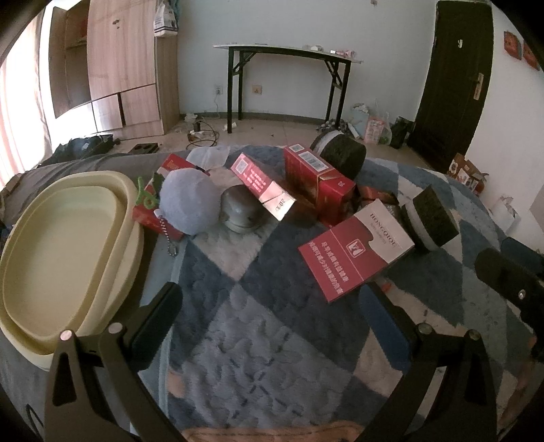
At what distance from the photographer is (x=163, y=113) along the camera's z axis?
1.489 m

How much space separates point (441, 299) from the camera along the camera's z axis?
0.171 metres

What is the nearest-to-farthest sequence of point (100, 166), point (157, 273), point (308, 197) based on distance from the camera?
1. point (157, 273)
2. point (308, 197)
3. point (100, 166)

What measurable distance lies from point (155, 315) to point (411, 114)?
284.1 cm

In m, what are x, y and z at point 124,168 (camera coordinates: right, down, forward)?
(-0.241, -0.098, 0.284)

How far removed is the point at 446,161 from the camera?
1.526m

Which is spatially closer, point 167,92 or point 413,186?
point 413,186

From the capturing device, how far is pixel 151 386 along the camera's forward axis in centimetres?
11.6

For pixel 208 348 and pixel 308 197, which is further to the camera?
pixel 308 197

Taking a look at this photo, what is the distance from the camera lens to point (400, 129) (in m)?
1.862

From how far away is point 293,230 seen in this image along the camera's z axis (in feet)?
0.739

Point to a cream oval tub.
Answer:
(64, 251)

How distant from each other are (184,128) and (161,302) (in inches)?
78.32

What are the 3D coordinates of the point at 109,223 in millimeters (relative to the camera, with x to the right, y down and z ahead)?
(-187, -4, 197)

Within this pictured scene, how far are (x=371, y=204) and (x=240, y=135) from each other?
1.667 m

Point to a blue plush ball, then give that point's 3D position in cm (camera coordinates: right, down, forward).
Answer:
(190,203), at (-6.8, -2.0, 17.4)

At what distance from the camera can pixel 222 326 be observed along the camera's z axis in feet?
0.534

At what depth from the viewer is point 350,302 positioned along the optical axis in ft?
0.577

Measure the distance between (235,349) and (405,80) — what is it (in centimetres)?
269.8
